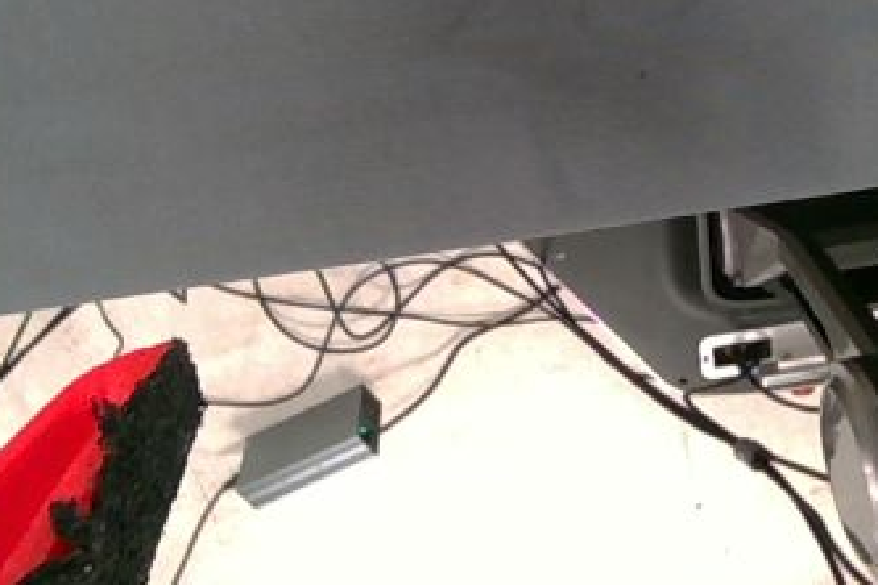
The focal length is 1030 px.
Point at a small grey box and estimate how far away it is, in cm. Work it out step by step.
Position in the image: (309, 446)
Endpoints: (235, 481), (378, 414)
Apparent size = sqrt((378 - 235)^2 + (481 - 414)^2) = 158 px
Physical size: about 22.7 cm
Distance = focal length * physical size / apparent size = 1030 * 22.7 / 158 = 148.0 cm
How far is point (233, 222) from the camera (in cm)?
24.2
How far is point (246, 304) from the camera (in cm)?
136.8
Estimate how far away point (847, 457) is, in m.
0.57
